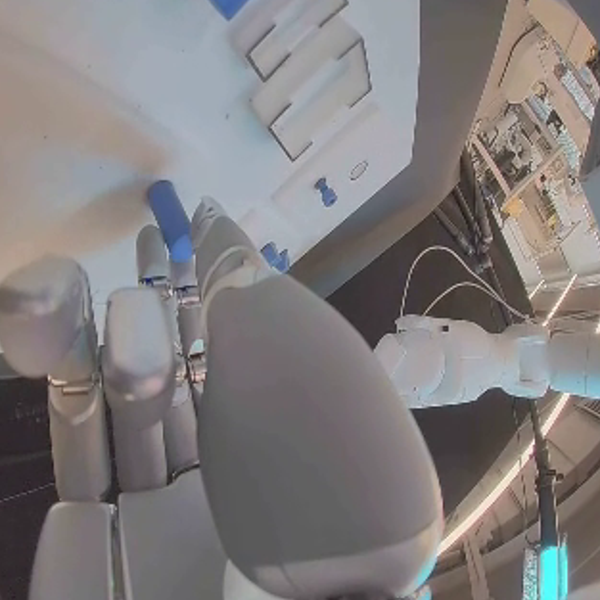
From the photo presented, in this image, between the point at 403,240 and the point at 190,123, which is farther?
the point at 403,240

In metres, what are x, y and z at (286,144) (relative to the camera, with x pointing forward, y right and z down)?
(0.152, -0.006, -0.078)

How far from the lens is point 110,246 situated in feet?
0.469

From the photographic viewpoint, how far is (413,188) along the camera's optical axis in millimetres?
432

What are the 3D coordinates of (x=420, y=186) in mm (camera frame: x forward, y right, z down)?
(451, 231, -167)

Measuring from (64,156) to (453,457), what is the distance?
1.201m

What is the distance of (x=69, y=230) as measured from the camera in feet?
0.364

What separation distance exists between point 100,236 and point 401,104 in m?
0.266

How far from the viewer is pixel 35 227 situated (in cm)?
9.1

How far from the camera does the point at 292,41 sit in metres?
0.103

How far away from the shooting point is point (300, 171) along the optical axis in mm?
210

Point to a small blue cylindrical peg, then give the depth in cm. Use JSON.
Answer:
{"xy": [169, 219], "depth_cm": 12.1}

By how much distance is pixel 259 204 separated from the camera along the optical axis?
8.51 inches

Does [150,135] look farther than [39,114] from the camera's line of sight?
Yes

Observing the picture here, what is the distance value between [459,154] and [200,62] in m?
0.515

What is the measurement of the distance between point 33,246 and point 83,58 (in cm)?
9.6

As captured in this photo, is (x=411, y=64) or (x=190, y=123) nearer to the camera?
(x=190, y=123)

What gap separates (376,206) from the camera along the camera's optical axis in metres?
0.396
